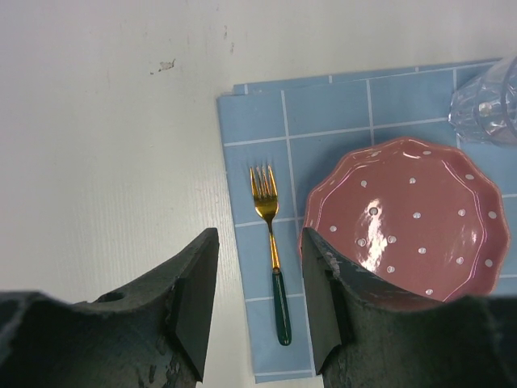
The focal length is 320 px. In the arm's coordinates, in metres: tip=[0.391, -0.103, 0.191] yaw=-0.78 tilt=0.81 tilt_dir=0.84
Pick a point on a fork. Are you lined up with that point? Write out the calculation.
Fork: pixel (264, 193)
Going straight down, the gripper lands at: (270, 200)
Offset right in the picture: about -0.006 m
Offset up in the picture: about 0.007 m
Picture right, in the arm's axes = (cos(yaw), sin(yaw)) = (cos(-0.78), sin(-0.78)) = (0.711, -0.703)
Picture up, in the arm's axes = (-sin(yaw), cos(yaw)) = (0.703, 0.711)
Move = offset right * picture right + offset up * picture up = -0.006 * (0.711, -0.703) + 0.007 * (0.703, 0.711) = (0.001, 0.009) m
New position = tip + move = (0.391, -0.103) + (0.001, 0.009) = (0.392, -0.094) m
Distance to move = sqrt(0.001^2 + 0.009^2) = 0.009 m
Lined up (within 0.02 m)? 0.009 < 0.02, so yes
